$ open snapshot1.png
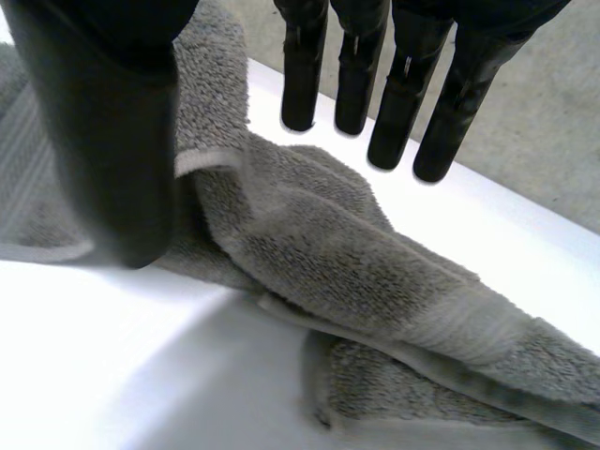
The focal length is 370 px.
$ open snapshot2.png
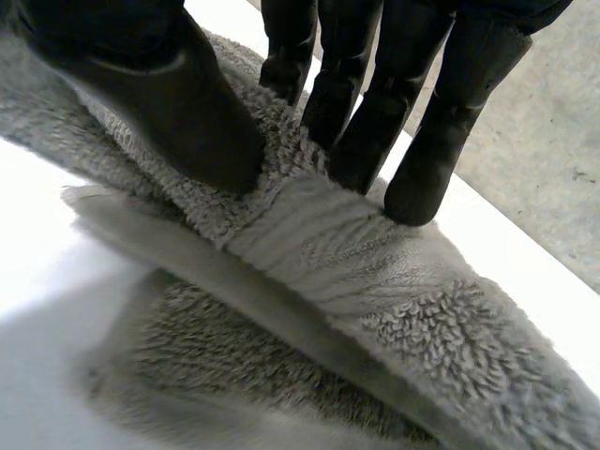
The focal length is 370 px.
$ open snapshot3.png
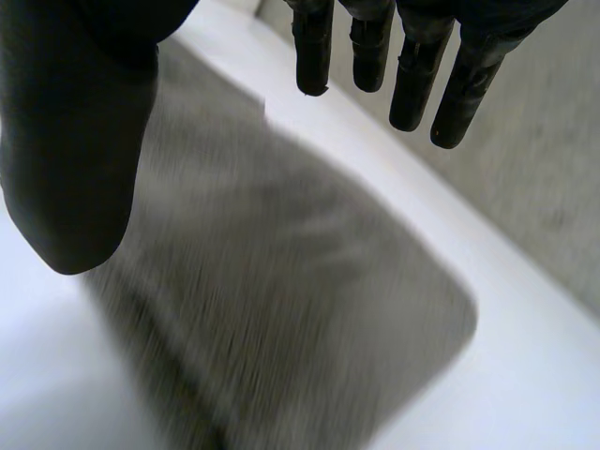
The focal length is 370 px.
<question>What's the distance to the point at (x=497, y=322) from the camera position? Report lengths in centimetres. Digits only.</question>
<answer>44.1</answer>
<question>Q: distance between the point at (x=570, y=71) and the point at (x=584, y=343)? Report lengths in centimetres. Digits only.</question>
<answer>38.0</answer>
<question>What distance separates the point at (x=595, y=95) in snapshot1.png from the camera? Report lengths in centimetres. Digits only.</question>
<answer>52.8</answer>
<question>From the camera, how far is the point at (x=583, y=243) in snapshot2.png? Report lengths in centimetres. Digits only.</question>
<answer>53.1</answer>
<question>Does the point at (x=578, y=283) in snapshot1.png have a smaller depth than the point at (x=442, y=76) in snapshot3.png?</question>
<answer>yes</answer>
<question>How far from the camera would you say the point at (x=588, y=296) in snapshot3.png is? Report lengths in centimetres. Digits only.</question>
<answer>53.4</answer>
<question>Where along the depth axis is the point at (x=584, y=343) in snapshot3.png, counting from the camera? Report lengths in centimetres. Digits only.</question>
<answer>48.3</answer>
